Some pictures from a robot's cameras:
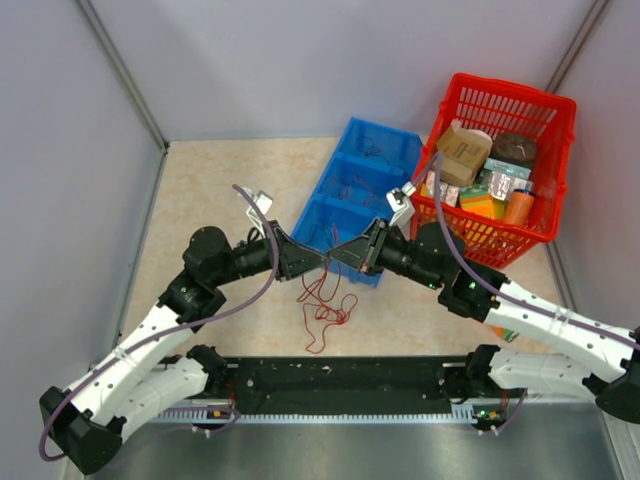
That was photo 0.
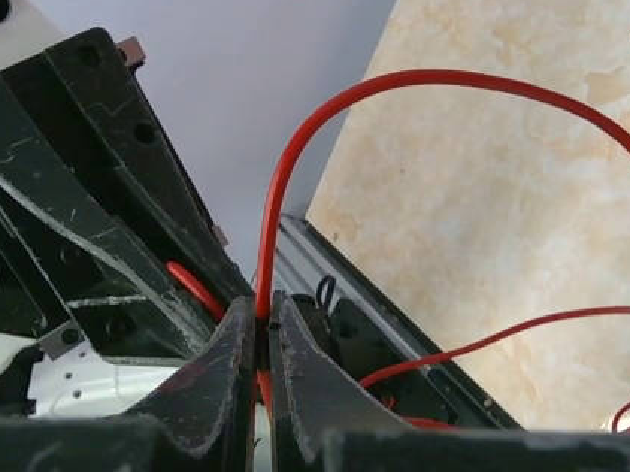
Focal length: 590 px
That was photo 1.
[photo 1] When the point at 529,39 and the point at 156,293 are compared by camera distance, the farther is the point at 529,39.
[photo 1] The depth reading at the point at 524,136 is 19.2 in.
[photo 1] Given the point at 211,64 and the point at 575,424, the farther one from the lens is the point at 211,64.
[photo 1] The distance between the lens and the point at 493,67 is 21.1 in.
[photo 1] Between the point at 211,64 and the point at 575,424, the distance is 20.9 in.
